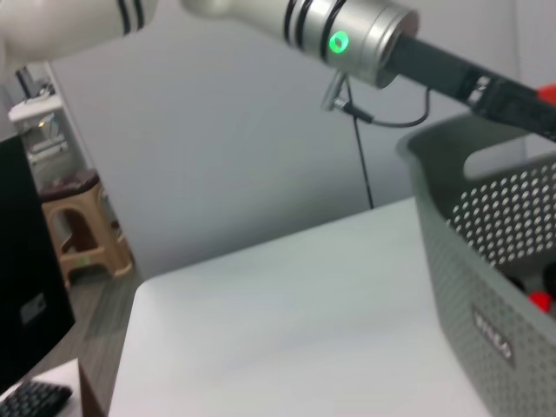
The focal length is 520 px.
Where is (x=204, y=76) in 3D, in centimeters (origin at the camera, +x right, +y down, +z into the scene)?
(-11.0, -18.9, 73.7)

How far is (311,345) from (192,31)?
1.443 ft

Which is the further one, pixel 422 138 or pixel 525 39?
pixel 525 39

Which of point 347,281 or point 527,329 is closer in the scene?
point 527,329

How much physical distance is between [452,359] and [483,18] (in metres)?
0.499

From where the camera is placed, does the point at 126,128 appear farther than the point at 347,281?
Yes

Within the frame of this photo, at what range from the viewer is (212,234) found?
2.726 feet

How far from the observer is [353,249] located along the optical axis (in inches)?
27.64

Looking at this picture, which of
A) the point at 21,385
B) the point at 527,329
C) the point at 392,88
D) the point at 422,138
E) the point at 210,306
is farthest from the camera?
the point at 21,385

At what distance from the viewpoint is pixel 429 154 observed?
48.2 cm

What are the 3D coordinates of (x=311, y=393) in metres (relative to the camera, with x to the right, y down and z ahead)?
(0.026, 0.169, 0.492)

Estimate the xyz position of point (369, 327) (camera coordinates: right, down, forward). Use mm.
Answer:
(90, 122, 552)

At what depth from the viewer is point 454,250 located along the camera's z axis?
357mm

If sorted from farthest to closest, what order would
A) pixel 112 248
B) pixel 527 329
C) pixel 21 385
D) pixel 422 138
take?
pixel 112 248 → pixel 21 385 → pixel 422 138 → pixel 527 329

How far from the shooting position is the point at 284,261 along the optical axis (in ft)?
2.372

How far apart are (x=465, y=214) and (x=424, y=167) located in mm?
71

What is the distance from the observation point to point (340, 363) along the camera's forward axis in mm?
517

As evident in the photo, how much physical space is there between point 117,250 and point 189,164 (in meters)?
1.897

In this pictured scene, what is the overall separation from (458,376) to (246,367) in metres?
0.210

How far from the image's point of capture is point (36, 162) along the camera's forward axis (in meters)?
3.993

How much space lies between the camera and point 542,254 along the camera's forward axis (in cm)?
54.9

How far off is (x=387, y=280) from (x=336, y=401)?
7.32 inches

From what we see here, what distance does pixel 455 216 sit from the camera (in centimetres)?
51.2
